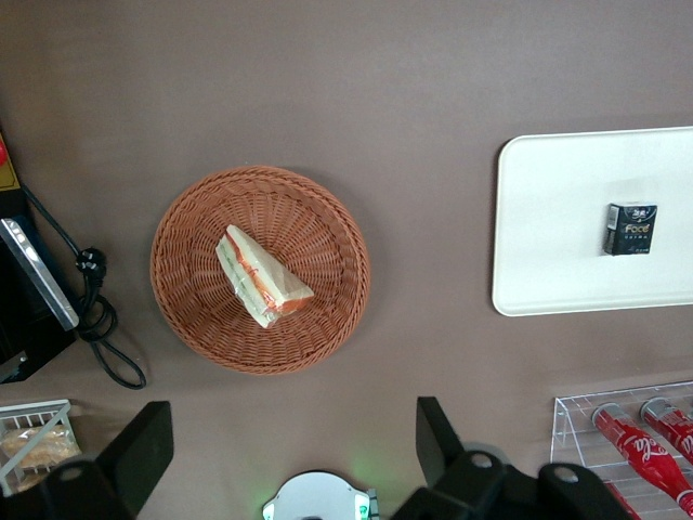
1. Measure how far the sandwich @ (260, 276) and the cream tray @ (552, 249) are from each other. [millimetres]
The distance is about 423 millimetres.
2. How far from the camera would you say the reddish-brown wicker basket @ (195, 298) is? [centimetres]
Roughly 60.6 centimetres.
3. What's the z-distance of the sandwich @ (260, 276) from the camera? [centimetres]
I'd say 51.6 centimetres.
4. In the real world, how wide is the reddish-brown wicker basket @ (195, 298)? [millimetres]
Probably around 291 millimetres.
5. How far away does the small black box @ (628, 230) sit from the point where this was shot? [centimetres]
Looks like 58.7 centimetres.
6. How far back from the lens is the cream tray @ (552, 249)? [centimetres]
About 61.6 centimetres from the camera.
